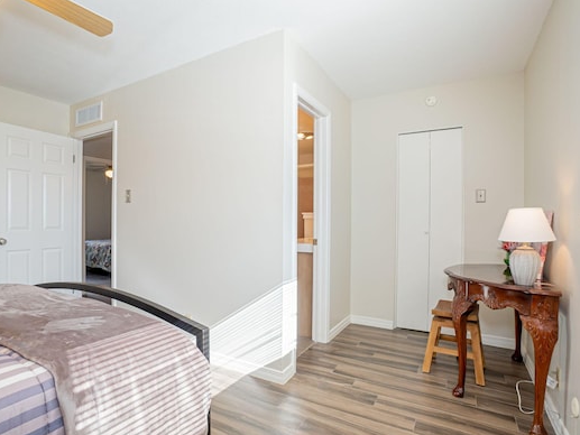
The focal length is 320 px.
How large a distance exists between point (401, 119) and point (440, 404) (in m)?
2.63

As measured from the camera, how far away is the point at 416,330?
3.45m

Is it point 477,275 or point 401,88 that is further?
point 401,88

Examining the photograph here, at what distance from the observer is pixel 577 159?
5.60 feet

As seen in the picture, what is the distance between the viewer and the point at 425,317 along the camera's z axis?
3.41 metres

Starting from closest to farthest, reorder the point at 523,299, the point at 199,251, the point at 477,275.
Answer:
the point at 523,299 < the point at 477,275 < the point at 199,251

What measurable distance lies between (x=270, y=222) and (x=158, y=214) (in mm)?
1252

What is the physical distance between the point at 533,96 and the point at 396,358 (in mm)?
2342

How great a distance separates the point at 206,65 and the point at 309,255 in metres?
1.97

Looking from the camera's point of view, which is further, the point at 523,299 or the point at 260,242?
the point at 260,242

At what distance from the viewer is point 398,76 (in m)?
3.14

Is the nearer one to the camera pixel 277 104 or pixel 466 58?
pixel 277 104

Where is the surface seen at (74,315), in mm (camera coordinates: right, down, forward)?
(-930, 423, 1307)

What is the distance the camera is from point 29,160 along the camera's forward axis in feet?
10.6

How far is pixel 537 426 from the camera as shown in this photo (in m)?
1.78

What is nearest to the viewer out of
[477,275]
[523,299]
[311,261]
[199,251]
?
[523,299]

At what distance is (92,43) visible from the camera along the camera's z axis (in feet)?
8.07

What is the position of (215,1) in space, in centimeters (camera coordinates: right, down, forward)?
(-48, -137, 201)

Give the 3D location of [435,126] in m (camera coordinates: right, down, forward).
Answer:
(1.45, -0.92, 3.37)

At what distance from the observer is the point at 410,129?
3.46 m

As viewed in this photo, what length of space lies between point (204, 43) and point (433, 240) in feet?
9.20

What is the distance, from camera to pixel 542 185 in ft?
7.76

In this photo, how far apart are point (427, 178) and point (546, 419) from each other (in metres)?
2.12
